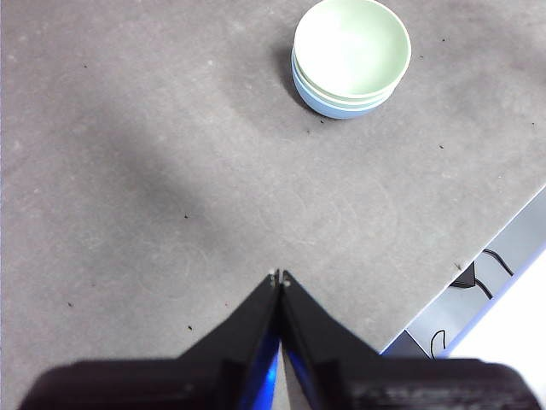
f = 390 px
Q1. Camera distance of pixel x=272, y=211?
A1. ~470 millimeters

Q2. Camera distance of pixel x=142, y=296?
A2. ~418 millimeters

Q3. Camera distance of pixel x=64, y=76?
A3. ~498 millimeters

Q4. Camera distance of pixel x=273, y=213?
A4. ~470 millimeters

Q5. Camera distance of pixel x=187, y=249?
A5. ~440 millimeters

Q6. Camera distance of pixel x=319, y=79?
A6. ~525 millimeters

